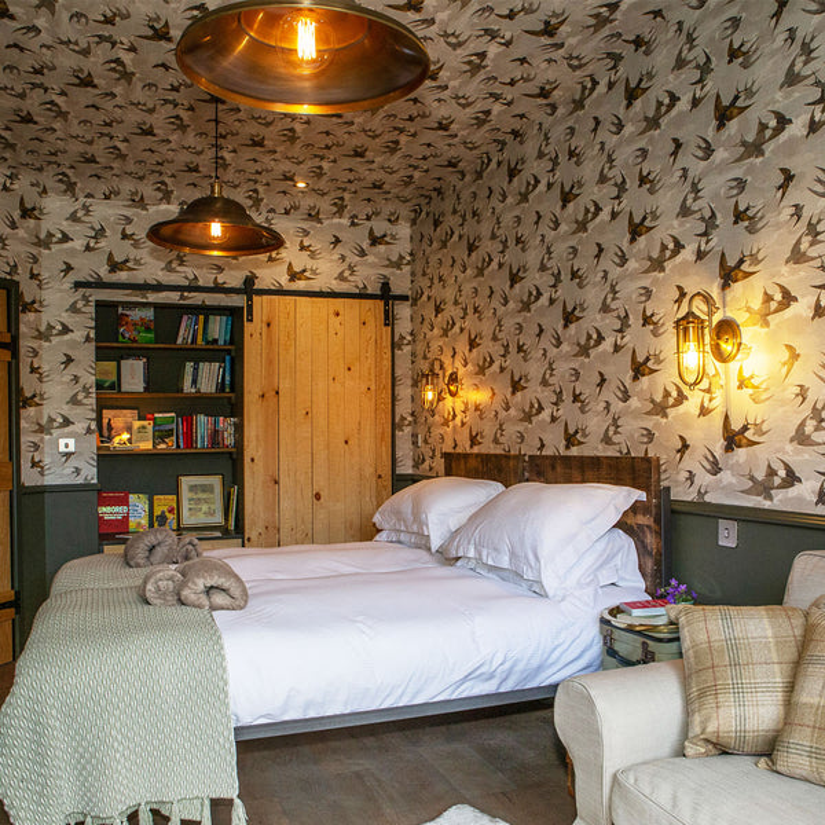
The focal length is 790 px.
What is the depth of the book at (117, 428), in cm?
536.3
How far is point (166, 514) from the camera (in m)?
5.516
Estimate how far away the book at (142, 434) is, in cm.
539.1
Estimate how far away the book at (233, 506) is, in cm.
549.6
